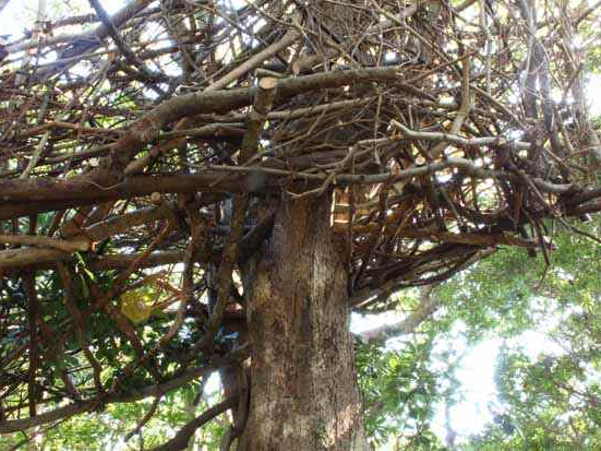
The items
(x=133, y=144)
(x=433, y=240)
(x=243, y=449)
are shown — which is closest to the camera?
(x=133, y=144)

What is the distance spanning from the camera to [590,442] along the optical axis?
4277 mm

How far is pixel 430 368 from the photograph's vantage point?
9.89 feet

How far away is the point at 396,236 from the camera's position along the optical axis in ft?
8.00

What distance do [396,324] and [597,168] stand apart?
3968 mm

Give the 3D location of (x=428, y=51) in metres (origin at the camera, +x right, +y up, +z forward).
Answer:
(0.42, 0.57, 2.26)

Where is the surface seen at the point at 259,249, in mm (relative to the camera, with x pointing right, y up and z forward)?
(-144, -83, 2351)

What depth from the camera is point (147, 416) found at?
7.26 ft

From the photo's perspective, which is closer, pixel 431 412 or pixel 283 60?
pixel 283 60

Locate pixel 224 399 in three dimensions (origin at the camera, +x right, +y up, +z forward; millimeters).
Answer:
(-300, -682, 2669)

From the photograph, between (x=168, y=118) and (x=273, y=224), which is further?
(x=273, y=224)

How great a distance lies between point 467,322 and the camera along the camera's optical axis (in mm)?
4664

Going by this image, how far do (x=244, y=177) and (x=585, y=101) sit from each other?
55.3 inches

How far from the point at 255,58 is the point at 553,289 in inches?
132

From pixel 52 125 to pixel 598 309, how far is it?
11.5ft

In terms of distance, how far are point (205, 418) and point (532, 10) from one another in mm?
1912

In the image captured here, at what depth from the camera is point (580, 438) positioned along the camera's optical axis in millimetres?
4473

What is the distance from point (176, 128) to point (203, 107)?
0.16m

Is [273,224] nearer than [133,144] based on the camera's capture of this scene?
No

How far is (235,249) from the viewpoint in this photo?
2198mm

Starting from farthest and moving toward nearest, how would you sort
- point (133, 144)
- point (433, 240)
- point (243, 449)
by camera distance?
1. point (433, 240)
2. point (243, 449)
3. point (133, 144)

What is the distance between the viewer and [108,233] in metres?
2.13

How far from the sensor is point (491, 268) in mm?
4251
